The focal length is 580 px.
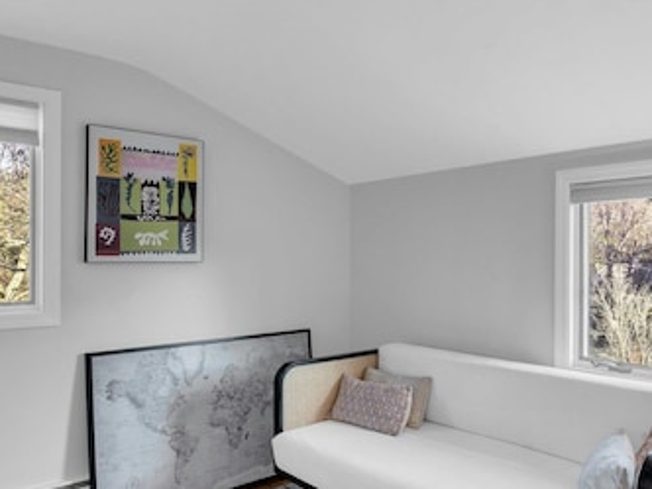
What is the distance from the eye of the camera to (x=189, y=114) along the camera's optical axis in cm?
346

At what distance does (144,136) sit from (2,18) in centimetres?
78

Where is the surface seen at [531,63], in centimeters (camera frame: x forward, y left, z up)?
(219, -81, 70)

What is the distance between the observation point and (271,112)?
3.40 meters

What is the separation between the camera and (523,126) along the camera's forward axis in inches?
104

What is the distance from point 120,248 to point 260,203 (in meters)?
0.87

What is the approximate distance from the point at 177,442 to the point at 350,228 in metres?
1.75

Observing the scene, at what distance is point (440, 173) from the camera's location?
340 centimetres

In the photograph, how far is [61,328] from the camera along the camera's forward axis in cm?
306

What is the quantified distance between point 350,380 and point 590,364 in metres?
1.26

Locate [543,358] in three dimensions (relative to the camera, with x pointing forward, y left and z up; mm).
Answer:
(2818, -1116, -584)

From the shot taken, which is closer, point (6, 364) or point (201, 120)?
point (6, 364)

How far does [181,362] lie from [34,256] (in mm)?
898

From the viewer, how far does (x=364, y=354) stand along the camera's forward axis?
3.38 m

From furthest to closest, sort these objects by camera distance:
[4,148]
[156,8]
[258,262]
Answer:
[258,262] → [4,148] → [156,8]

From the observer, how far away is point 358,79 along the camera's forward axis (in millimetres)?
2742

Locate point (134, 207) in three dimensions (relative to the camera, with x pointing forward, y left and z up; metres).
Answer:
(3.25, 0.99, 0.19)

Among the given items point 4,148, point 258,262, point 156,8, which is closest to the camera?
point 156,8

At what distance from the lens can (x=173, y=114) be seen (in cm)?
341

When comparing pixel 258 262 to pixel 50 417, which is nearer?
pixel 50 417

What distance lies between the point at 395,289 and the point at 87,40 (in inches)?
84.4

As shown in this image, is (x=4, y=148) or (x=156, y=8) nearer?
(x=156, y=8)

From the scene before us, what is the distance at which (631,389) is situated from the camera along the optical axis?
216 cm
